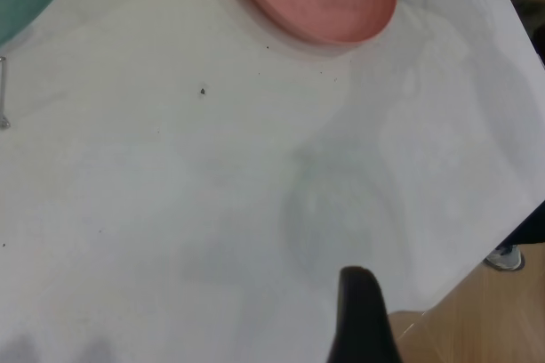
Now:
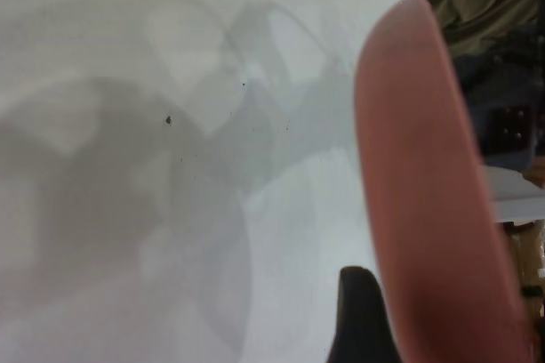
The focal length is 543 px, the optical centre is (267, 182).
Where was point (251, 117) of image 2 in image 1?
[277, 76]
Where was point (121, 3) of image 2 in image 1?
[144, 23]
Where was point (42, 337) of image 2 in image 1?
[136, 254]
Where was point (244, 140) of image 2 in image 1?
[273, 95]
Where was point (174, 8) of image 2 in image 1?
[188, 12]
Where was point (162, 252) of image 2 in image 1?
[215, 190]
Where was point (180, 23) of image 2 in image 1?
[196, 22]
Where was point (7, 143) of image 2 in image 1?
[85, 136]
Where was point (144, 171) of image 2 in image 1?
[188, 135]
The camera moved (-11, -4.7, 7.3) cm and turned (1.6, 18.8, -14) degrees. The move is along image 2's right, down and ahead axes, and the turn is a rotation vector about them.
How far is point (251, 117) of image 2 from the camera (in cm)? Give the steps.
Match in image 1: (277, 76)
Lens distortion: small
Without the rotation = (277, 76) rotated by (-1.6, -18.8, 14) degrees = (121, 71)
Parallax in x = 121 - 251 = -130 px
Pixels from centre = 121 - 267 = -146 px
Depth = (focal length * move right - pixels from centre * move ahead) / parallax = (543 * (-11) - (-146) * 7.3) / (-130) = (-5973 - (-1065.8)) / (-130) = -4907.2 / (-130) = 37.7 cm
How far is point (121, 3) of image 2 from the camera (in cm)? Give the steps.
Match in image 1: (144, 23)
Lens distortion: small
Without the rotation = (144, 23) rotated by (-1.6, -18.8, 14) degrees = (-13, -31)
Parallax in x = -13 - 121 = -134 px
Pixels from centre = -13 - 267 = -280 px
Depth = (focal length * move right - pixels from centre * move ahead) / parallax = (543 * (-11) - (-280) * 7.3) / (-134) = (-5973 - (-2044)) / (-134) = -3929 / (-134) = 29.3 cm
